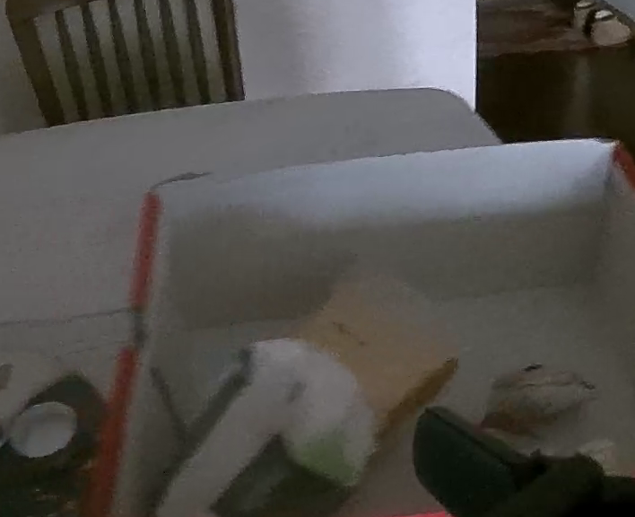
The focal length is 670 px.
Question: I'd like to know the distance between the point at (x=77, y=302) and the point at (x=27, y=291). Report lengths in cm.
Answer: approximately 4.8 cm

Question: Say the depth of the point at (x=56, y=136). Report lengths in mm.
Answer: approximately 645 mm

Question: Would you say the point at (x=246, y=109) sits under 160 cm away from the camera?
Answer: yes

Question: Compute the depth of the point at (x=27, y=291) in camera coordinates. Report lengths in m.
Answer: approximately 0.466 m

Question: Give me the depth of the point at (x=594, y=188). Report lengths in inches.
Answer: approximately 15.0 in

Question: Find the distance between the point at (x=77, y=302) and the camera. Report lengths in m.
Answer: approximately 0.454 m

